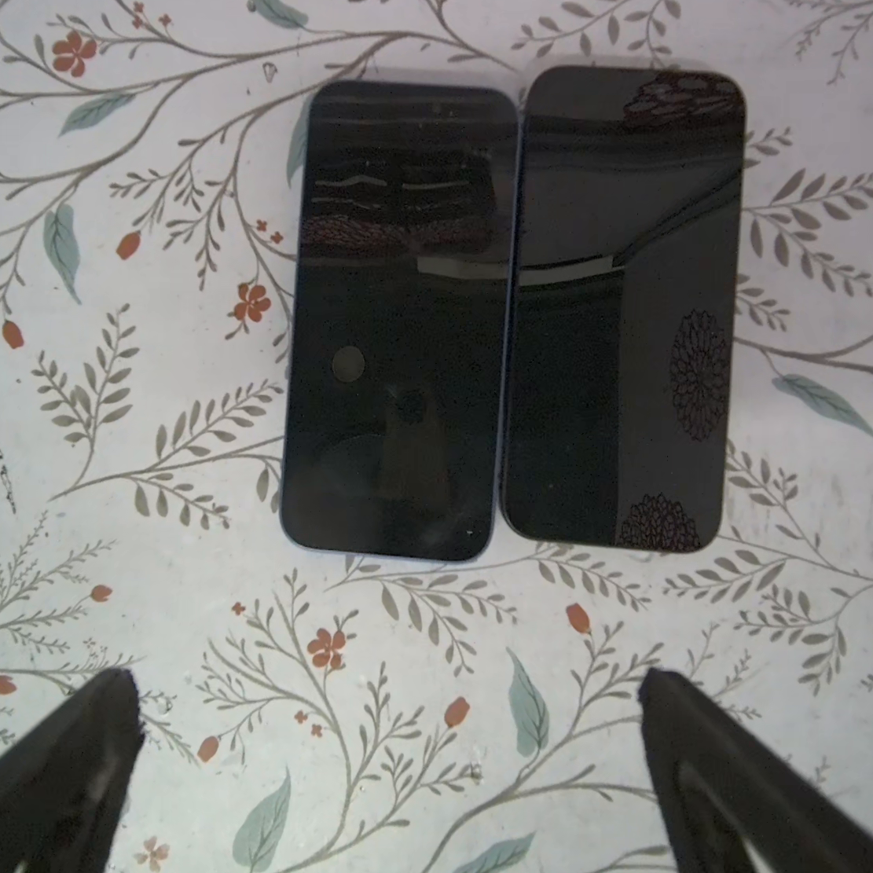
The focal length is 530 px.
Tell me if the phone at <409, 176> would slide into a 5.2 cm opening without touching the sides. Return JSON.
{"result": false}

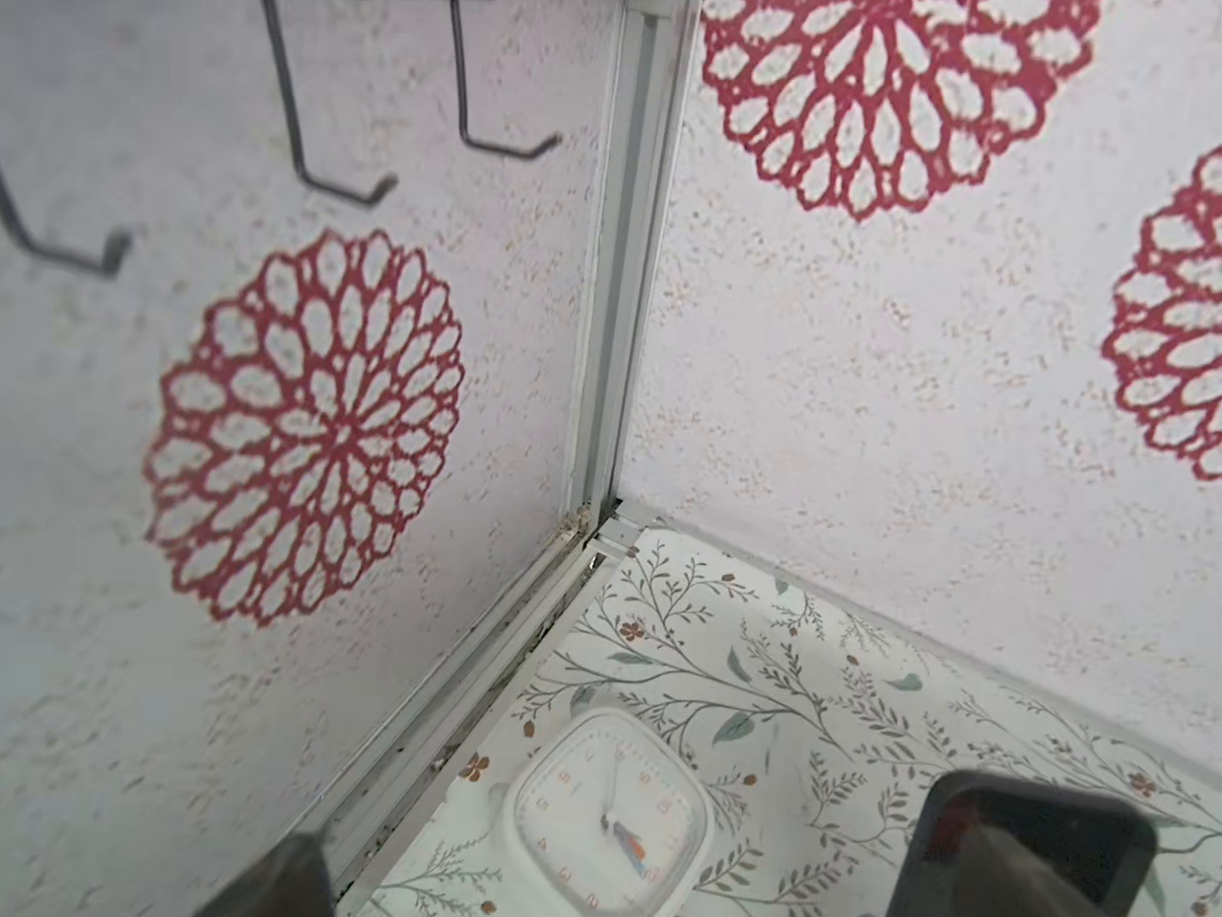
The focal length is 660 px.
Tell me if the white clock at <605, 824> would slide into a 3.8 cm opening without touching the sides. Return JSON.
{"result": false}

